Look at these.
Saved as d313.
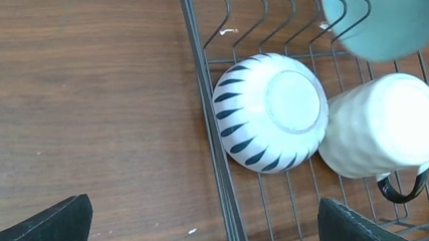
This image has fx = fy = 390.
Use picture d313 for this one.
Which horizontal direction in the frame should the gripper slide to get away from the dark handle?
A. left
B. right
A
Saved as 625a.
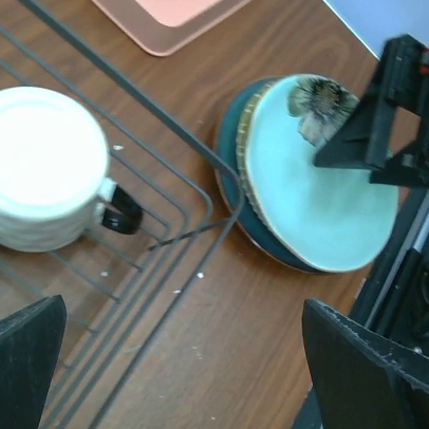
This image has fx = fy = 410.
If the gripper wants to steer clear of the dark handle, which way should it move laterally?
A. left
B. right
B
